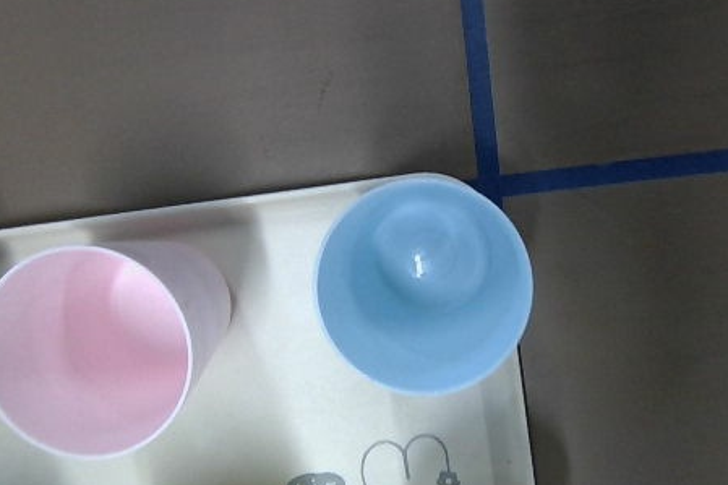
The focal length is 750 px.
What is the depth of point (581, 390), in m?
0.356
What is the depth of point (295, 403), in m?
0.353
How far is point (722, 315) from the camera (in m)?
0.351
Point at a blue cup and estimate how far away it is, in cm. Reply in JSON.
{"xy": [422, 268], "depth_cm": 34.3}
